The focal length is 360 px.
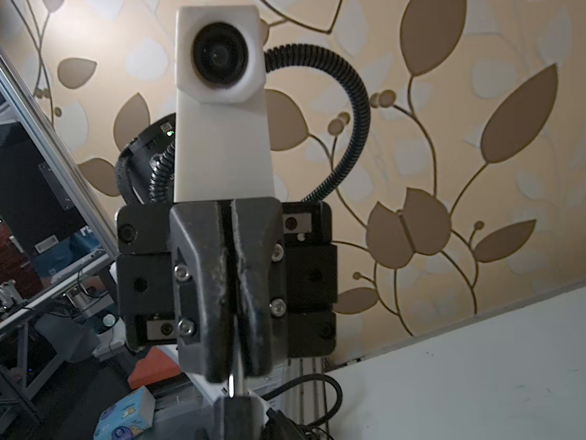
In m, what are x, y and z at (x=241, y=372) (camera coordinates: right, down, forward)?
(-0.013, 0.036, 0.087)

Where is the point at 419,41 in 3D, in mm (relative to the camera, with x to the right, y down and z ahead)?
(195, -264, 623)

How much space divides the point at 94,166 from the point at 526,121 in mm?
786

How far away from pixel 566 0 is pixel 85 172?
0.854 meters

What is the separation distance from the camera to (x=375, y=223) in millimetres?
719

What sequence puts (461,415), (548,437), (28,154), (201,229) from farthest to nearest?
(28,154), (461,415), (548,437), (201,229)

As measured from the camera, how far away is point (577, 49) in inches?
24.79

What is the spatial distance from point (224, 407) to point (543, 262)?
0.813 m

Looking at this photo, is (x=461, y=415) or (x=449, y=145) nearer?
(x=461, y=415)

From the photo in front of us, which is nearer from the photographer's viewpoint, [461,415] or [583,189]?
[461,415]

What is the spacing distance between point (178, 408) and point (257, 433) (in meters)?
0.887

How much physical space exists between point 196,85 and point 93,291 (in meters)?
0.859

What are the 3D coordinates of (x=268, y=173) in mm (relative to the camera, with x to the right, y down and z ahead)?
(-13, -21, 173)

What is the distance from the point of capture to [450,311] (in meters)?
0.774

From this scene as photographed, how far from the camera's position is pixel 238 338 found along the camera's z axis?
8.9 cm

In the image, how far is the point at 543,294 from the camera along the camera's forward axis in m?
0.752

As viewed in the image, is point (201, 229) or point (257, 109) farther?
point (257, 109)

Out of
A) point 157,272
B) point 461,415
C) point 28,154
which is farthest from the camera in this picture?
point 28,154

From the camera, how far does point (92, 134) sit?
2.189 ft

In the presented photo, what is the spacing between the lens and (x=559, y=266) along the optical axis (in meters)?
0.739

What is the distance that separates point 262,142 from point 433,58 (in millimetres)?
561

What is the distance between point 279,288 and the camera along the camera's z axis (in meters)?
0.147

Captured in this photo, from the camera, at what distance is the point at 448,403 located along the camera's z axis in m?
0.575
